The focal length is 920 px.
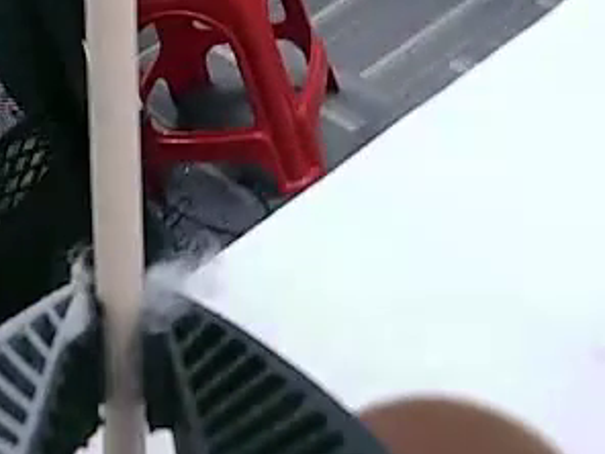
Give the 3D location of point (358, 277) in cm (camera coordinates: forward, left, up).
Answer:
(50.9, -2.9, -2.6)

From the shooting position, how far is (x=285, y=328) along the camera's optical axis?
49.6cm

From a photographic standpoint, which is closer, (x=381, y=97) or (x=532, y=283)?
(x=532, y=283)

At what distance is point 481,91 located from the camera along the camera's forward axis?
0.585 meters

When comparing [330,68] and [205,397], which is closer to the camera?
[205,397]

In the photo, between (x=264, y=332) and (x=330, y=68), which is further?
(x=330, y=68)

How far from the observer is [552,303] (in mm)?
474

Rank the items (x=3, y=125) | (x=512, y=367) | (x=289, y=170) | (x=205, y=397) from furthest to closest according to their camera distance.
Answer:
1. (x=289, y=170)
2. (x=3, y=125)
3. (x=512, y=367)
4. (x=205, y=397)

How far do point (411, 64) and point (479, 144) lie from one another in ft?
3.403

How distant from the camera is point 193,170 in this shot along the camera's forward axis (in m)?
1.514

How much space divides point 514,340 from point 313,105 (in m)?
1.005

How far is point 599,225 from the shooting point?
500mm

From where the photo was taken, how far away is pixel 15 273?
83.5cm

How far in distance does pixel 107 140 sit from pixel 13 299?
0.759 metres

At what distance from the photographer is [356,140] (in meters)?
1.471

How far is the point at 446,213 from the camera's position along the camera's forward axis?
0.526 m

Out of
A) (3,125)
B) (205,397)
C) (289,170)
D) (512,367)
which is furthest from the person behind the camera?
(289,170)

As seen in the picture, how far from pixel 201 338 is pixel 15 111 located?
2.375ft

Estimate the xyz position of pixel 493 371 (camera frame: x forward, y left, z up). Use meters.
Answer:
(0.456, -0.086, -0.065)

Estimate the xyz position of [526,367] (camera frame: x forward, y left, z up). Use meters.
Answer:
(0.453, -0.100, -0.063)

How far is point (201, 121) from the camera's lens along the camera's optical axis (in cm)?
155.3

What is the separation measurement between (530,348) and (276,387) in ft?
1.205

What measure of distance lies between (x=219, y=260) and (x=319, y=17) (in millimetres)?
1247
